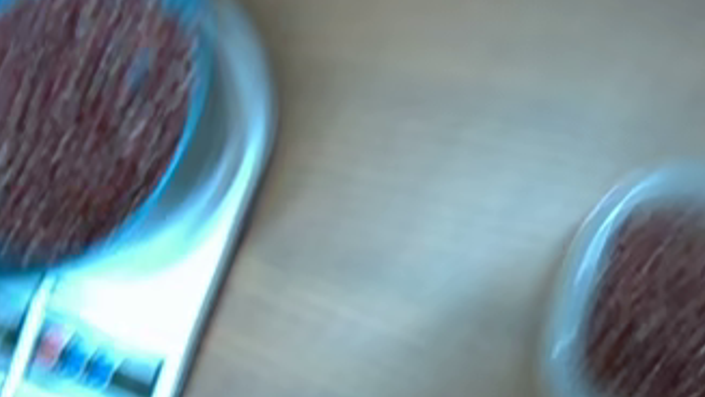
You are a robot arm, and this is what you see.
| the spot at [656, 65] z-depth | 32.5cm |
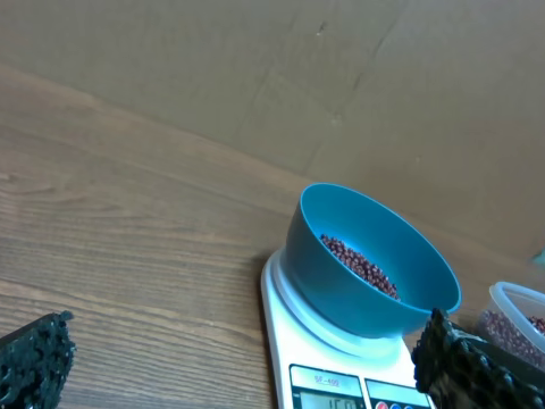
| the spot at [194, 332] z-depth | 29.4cm |
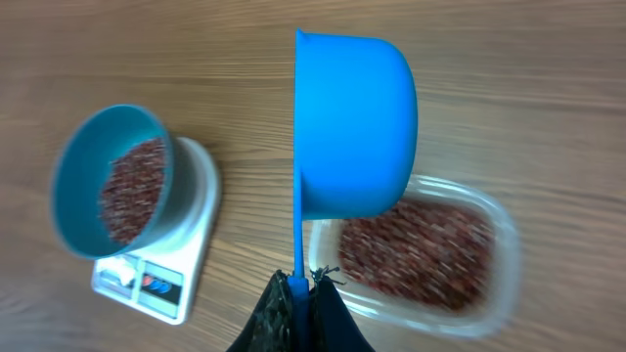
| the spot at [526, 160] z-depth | 30.8cm |
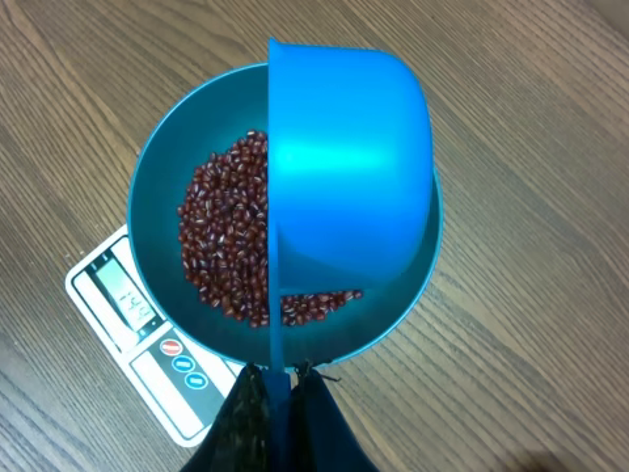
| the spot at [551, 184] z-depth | 34.7cm |
